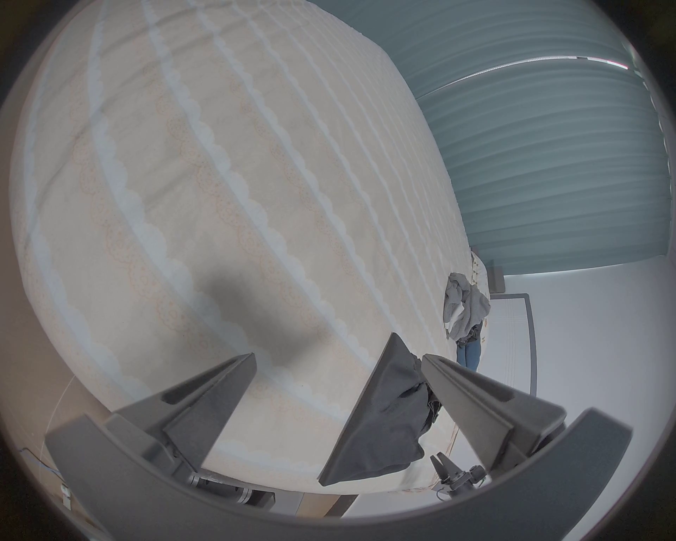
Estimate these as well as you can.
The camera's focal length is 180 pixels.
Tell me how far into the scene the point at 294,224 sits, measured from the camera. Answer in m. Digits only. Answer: 0.168
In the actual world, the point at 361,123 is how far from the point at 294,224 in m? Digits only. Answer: 0.257
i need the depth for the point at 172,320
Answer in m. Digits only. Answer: 0.092
